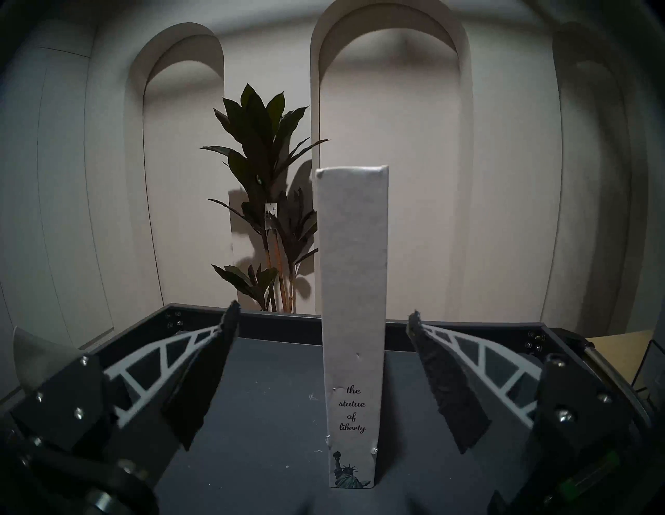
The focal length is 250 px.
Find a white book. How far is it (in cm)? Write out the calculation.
Pixel: (354, 323)
Opposite edges: (321, 327), (385, 327)
Size in pixels = 385 − 321 = 64 px
Actual size ≈ 3.9 cm
Depth = focal length × actual size ÷ size in pixels = 250 × 3.9 ÷ 64 = 15.2 cm
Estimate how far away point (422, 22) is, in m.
1.17
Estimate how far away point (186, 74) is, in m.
1.44
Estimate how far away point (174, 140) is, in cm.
155.7
